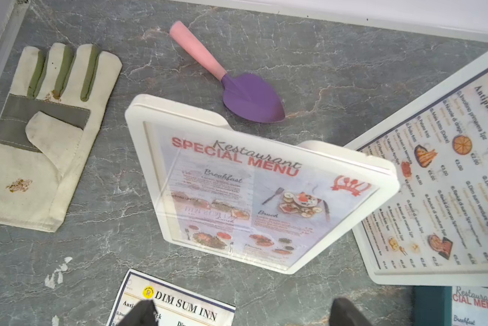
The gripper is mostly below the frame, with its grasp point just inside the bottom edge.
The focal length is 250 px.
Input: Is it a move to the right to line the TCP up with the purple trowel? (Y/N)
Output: Y
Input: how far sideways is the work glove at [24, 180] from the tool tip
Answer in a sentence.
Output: The lateral offset of the work glove from the gripper fingertips is 0.283 metres left.
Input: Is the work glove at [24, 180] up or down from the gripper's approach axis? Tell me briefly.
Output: Shift down.
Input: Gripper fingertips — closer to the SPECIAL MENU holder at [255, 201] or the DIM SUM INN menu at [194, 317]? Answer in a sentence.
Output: Of the SPECIAL MENU holder at [255, 201] and the DIM SUM INN menu at [194, 317], the one the claw is nearest to is the SPECIAL MENU holder.
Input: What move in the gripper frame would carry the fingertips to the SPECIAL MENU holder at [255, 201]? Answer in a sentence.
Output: The gripper should go 0.014 metres right, 0.020 metres down and 0.104 metres forward.
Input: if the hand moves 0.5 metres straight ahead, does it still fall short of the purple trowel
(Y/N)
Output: N
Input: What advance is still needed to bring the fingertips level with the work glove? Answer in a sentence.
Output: The along-axis distance from the fingertips to the work glove works out to 0.230 metres.
